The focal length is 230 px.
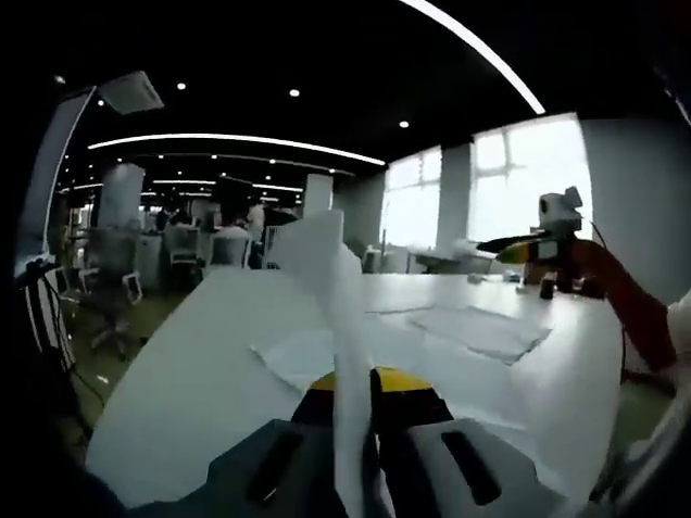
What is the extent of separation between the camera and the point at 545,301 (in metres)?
0.738

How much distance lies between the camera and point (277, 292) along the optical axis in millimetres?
671

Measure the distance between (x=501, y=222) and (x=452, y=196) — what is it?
92.1 cm

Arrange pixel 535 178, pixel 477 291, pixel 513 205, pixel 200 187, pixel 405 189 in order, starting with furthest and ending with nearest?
pixel 200 187
pixel 405 189
pixel 513 205
pixel 535 178
pixel 477 291

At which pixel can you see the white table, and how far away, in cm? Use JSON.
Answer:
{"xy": [195, 378], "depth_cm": 21.1}

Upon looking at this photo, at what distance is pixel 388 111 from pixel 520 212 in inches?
94.97

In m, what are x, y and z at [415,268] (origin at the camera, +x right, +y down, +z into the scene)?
(1.109, 0.155, 3.513)

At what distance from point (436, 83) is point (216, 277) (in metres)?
3.011

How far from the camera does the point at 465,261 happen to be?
2267 millimetres

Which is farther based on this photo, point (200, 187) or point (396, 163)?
point (200, 187)

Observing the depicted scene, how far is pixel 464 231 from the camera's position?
2.857m

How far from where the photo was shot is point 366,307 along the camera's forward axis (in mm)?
606

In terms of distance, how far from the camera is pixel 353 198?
620.4 centimetres

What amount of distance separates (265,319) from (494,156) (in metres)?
3.259

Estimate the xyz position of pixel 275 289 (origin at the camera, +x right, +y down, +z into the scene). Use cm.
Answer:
(-22.7, 9.7, 71.2)

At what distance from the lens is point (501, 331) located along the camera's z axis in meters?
0.432

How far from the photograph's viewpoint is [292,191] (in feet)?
19.730

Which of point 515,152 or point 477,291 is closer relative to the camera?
point 477,291
